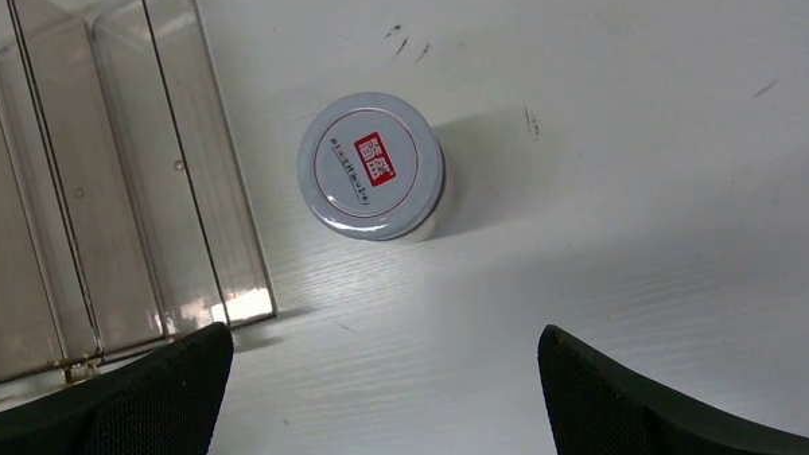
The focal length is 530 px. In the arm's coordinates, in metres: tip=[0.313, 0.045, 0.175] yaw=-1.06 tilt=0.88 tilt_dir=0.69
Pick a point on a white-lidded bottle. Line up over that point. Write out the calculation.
White-lidded bottle: at (372, 160)
Where the gripper would land: (453, 299)
Error right in the picture ≈ -0.022 m
Error up in the picture ≈ 0.063 m
Picture right, in the arm's axes = (cos(yaw), sin(yaw)) = (cos(-1.06), sin(-1.06)) = (0.489, -0.872)
Picture up, in the arm's axes = (-sin(yaw), cos(yaw)) = (0.872, 0.489)
Move = error right × picture right + error up × picture up = -0.022 × (0.489, -0.872) + 0.063 × (0.872, 0.489) = (0.044, 0.050) m
Target = tip + move = (0.313, 0.045) + (0.044, 0.050) = (0.357, 0.095) m
Distance to move = √(0.044² + 0.050²) = 0.067 m
Already lined up (within 0.02 m)? 0.067 ≥ 0.02, so no
